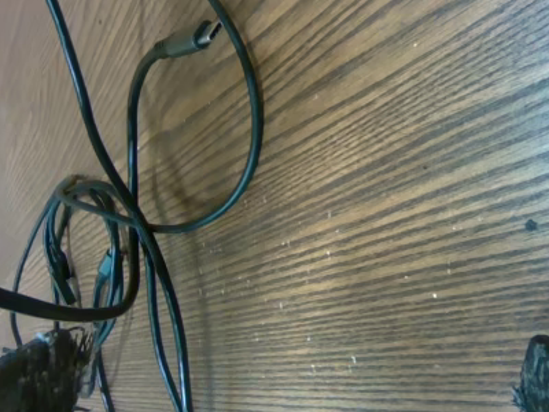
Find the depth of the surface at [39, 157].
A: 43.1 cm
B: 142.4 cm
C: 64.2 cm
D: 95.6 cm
A
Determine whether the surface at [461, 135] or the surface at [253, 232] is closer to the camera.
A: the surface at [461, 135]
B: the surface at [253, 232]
A
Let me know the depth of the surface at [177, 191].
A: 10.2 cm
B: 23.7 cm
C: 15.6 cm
B
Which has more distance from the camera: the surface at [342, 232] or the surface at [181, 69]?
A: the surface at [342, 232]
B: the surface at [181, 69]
B
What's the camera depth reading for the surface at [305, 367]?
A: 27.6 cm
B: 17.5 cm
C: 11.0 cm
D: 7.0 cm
B
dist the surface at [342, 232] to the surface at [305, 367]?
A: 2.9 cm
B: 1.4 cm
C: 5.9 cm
C
